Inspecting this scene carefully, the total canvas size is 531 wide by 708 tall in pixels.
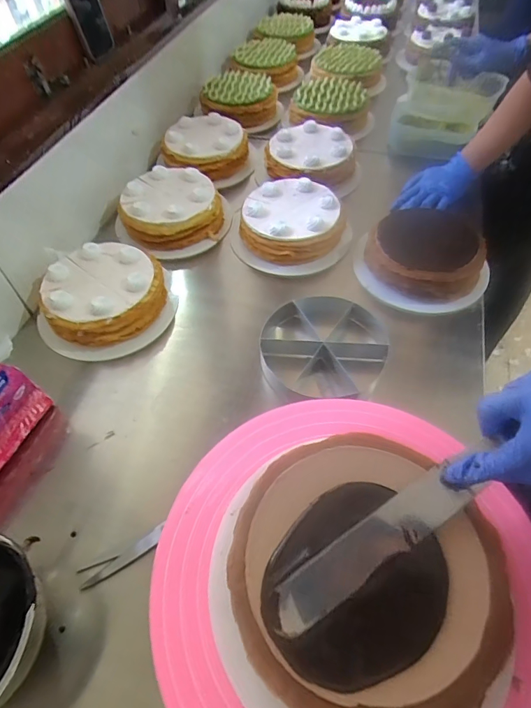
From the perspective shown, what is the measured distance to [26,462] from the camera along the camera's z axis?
0.53 metres

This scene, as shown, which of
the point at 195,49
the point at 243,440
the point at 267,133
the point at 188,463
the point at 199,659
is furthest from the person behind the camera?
the point at 195,49

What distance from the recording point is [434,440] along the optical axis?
37.3 centimetres

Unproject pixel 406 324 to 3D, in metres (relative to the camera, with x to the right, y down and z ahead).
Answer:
(0.206, -0.043, 0.608)

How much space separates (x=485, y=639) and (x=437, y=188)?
0.75 meters

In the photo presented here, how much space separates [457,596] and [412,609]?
3.0 cm

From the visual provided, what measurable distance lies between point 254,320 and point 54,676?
1.565ft

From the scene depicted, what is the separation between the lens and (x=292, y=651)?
244mm

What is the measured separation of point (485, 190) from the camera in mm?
806

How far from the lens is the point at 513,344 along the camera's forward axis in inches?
58.91

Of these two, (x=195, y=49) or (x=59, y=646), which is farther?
(x=195, y=49)

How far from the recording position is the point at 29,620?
33.9 cm

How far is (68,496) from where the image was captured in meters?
0.50

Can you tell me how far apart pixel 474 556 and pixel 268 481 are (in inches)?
5.56

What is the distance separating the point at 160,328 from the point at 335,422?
13.67 inches

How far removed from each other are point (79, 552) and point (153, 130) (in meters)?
0.76

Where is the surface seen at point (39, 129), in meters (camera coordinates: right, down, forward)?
(-0.329, -0.327, 0.604)

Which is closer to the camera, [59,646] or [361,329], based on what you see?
[59,646]

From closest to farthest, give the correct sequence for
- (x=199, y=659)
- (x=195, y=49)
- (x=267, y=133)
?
(x=199, y=659) → (x=267, y=133) → (x=195, y=49)

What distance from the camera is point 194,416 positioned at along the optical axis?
546mm

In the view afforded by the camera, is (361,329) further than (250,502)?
Yes

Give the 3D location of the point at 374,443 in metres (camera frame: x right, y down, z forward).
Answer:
(0.083, 0.068, 0.319)

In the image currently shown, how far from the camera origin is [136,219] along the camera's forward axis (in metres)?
0.71
